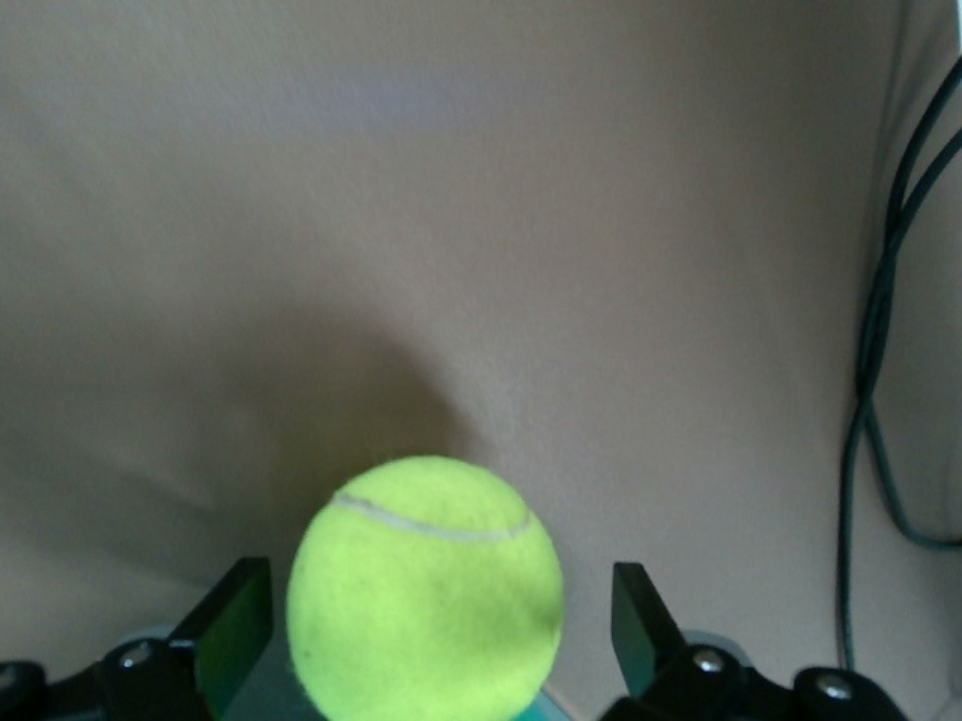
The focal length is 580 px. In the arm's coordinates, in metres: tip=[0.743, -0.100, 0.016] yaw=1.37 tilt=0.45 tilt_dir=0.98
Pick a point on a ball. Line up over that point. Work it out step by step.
Ball: at (426, 594)
Where the gripper would land: (446, 574)
Offset right in the picture: about -0.015 m
Offset up in the picture: about 0.020 m (as if seen from straight overhead; perspective puts the point's pixel below the landing spot)
Picture right, in the arm's axes = (cos(yaw), sin(yaw)) = (cos(1.37), sin(1.37)) = (0.199, 0.980)
Picture up, in the arm's axes = (-sin(yaw), cos(yaw)) = (-0.980, 0.199)
Move = offset right * picture right + offset up * picture up = -0.015 * (0.199, 0.980) + 0.020 * (-0.980, 0.199) = (-0.023, -0.011) m
New position = tip + move = (0.743, -0.100) + (-0.023, -0.011) = (0.720, -0.111) m
Distance to move = sqrt((-0.023)^2 + (-0.011)^2) = 0.025 m
Lined up before the move (within 0.02 m)? 0.025 >= 0.02, so no
